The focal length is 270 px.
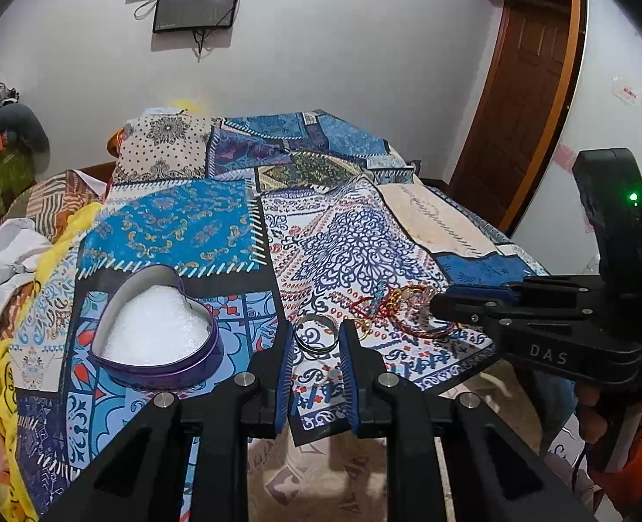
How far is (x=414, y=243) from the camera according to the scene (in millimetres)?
286

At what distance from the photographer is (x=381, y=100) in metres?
1.491

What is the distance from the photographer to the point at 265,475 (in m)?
0.103

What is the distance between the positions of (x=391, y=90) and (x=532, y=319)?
1.805m

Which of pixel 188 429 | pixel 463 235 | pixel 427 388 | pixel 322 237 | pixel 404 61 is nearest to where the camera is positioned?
pixel 188 429

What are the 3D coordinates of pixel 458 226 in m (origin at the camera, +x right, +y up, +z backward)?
(0.210, 0.052, -0.371)

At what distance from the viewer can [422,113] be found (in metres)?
1.651

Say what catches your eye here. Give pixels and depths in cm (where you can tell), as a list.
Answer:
- purple heart-shaped tin (155, 329): 16.8 cm
- silver bangle (315, 338)
- wooden door (522, 89)
- pillow (164, 146): 47.4 cm

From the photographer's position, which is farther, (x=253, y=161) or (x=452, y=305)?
(x=253, y=161)

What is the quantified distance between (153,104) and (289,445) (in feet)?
5.057

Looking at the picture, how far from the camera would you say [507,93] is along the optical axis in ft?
4.368

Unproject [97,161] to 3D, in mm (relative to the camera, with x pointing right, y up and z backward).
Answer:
(-1260, 562, -1040)

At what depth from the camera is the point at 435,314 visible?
0.170 metres

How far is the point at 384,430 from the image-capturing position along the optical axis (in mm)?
64

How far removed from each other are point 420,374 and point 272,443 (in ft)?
0.317

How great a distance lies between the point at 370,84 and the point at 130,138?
57.10 inches

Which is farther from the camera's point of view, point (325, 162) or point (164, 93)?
point (164, 93)

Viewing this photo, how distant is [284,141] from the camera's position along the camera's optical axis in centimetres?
69.5
